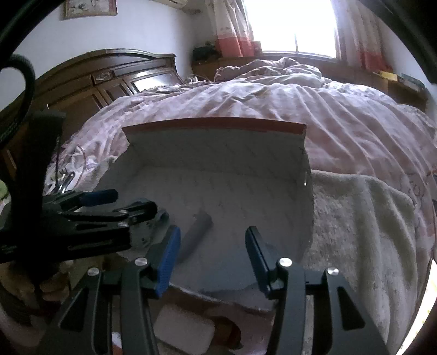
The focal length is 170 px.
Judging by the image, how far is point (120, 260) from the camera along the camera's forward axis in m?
0.184

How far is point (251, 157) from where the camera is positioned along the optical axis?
20.4 cm

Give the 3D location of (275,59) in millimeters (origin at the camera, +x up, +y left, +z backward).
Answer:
(1770, -896, -1702)

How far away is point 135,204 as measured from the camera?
0.156 meters

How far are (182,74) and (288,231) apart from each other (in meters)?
2.216

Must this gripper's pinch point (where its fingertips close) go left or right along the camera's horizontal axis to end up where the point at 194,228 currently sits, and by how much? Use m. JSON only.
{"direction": "left", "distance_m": 0.021}

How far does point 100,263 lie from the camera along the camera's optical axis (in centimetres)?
17.7

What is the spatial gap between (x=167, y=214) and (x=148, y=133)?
129 millimetres

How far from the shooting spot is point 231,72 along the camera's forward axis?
0.905 meters

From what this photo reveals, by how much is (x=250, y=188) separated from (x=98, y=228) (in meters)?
0.179

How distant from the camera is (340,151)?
22.4cm

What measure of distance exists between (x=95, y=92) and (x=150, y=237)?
115.1 centimetres

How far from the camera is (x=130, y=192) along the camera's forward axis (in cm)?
26.9

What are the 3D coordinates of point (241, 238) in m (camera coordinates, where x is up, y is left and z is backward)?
(-0.055, -0.033, -0.173)

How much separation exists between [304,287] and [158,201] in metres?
0.219

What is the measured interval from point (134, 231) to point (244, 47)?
8.632 feet

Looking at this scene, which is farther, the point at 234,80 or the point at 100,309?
the point at 234,80

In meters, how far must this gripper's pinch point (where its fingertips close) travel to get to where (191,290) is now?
0.067

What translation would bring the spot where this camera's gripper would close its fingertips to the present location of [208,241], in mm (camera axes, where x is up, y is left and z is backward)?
(-23, 4, -49)

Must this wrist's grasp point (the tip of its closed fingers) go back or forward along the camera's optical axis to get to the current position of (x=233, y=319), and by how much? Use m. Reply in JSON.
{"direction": "back", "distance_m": 0.019}

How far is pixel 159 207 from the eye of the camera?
9.03 inches

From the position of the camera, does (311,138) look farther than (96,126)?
No

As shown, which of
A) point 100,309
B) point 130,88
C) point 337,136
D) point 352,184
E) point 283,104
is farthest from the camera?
point 130,88

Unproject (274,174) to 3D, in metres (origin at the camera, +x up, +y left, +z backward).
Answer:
(0.017, -0.083, -0.210)

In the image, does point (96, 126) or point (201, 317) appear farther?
point (96, 126)

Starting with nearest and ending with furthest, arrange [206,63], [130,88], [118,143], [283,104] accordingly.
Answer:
1. [283,104]
2. [118,143]
3. [130,88]
4. [206,63]

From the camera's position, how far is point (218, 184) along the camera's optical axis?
0.233 meters
